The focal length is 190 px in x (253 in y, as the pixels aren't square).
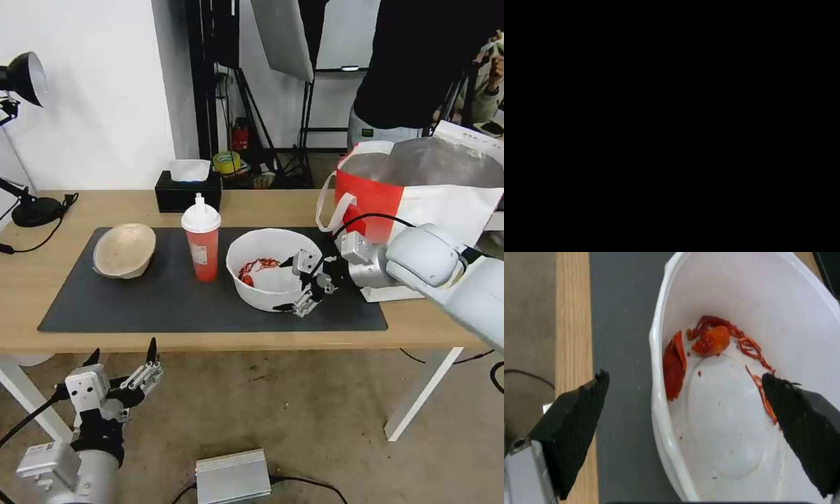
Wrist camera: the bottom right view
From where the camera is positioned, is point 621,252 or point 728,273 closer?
point 728,273

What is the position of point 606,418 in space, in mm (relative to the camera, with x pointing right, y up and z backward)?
(-63, -29, -181)

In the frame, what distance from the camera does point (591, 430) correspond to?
3.84 inches

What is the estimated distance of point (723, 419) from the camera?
0.225m

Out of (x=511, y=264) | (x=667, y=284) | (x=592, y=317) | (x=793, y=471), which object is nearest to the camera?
(x=667, y=284)

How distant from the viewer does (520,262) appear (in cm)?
93.9

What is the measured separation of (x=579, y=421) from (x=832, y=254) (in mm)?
546

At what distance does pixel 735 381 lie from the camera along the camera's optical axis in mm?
244

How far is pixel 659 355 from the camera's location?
0.370 feet

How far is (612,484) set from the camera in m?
0.168

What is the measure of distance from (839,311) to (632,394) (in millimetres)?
230

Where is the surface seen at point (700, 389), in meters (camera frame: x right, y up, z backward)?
(0.034, -0.011, -0.225)

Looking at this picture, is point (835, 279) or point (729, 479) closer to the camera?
point (729, 479)

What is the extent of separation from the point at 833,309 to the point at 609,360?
0.243 metres

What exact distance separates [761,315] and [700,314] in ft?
0.255

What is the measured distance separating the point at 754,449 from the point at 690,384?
0.324 feet

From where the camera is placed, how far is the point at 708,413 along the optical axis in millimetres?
221

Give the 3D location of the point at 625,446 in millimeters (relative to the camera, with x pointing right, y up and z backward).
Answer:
(-45, -49, -180)

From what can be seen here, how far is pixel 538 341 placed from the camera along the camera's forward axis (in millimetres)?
876

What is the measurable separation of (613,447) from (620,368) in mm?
60

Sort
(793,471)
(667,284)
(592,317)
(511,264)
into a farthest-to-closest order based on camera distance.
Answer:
1. (511,264)
2. (793,471)
3. (592,317)
4. (667,284)

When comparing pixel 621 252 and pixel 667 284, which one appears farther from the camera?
pixel 621 252

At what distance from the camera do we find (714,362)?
24.0 cm
